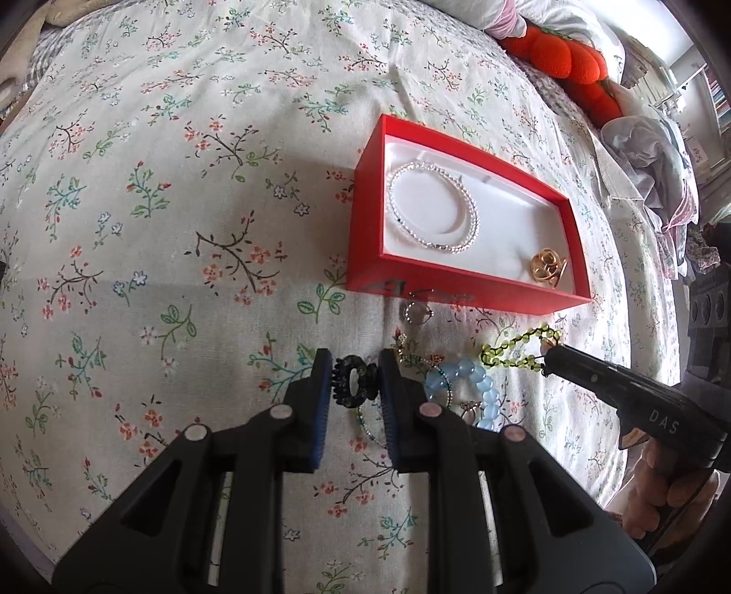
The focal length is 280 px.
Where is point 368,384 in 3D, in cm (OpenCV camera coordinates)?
(0.6, 4.0, 11.2)

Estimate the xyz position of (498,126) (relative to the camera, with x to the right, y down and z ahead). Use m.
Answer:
(0.197, -0.219, 0.300)

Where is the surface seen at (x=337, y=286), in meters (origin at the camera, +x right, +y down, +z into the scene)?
(-0.010, -0.001, 0.166)

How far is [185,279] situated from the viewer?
0.436 ft

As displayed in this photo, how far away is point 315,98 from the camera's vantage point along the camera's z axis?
7.76 inches

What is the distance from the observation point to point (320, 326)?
6.18 inches

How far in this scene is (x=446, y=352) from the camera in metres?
0.172

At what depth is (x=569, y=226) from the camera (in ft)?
0.593

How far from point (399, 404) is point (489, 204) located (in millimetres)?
153

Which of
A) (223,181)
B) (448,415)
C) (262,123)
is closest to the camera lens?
(448,415)

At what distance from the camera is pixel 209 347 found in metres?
0.134

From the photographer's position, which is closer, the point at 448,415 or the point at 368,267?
the point at 448,415

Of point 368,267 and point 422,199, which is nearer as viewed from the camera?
point 368,267

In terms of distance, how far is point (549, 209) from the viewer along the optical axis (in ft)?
0.616

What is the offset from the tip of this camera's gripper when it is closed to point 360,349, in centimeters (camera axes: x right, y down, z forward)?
(0.4, 0.1, 3.1)

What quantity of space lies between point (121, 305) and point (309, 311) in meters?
0.112

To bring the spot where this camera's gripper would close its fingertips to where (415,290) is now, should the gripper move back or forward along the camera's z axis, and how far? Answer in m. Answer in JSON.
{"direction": "forward", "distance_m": 0.027}

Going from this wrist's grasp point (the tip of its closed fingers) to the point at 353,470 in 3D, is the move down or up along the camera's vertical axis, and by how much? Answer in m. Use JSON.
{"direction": "down", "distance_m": 0.071}

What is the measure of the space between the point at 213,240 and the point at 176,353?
0.067m

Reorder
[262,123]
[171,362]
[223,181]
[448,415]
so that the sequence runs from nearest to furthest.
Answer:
[448,415] → [171,362] → [223,181] → [262,123]

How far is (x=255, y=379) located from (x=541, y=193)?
245mm

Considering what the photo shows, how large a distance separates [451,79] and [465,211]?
0.268 metres

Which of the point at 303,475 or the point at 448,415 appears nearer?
the point at 448,415

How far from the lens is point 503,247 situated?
0.166 metres

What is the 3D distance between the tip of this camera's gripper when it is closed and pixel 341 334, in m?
0.031

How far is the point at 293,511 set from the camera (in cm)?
11.8

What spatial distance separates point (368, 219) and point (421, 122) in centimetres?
15.2
